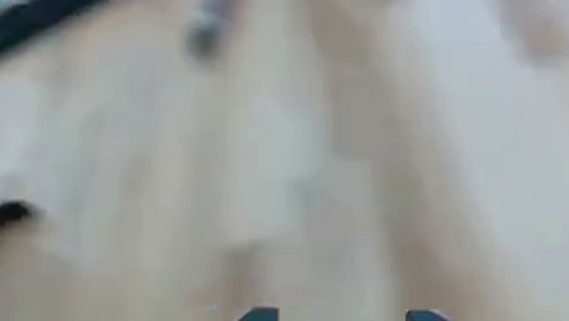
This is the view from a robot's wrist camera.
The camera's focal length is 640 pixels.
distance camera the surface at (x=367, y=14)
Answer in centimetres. 42.7 cm
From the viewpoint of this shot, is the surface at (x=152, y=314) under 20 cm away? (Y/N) N
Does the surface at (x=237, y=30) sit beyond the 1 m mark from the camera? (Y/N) N
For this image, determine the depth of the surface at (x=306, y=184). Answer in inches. 13.7 in
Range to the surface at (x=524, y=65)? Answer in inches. 13.1 in
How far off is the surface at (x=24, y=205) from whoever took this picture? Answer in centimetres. 46.7 cm
